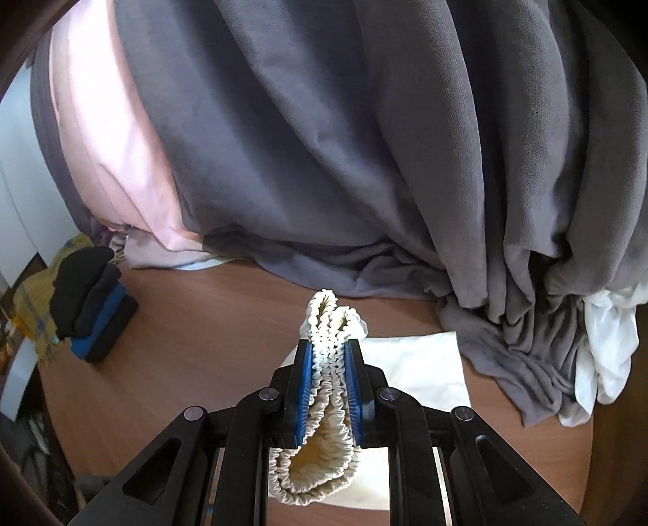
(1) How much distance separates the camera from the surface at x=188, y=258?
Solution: about 0.480 meters
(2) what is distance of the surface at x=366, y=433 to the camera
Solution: about 0.065 meters
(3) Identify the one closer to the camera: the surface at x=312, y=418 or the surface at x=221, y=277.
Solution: the surface at x=312, y=418
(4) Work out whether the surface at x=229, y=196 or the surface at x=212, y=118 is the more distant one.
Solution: the surface at x=229, y=196
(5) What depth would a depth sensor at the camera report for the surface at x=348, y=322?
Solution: about 0.130 meters
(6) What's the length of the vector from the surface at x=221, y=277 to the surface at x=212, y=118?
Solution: about 0.307 meters
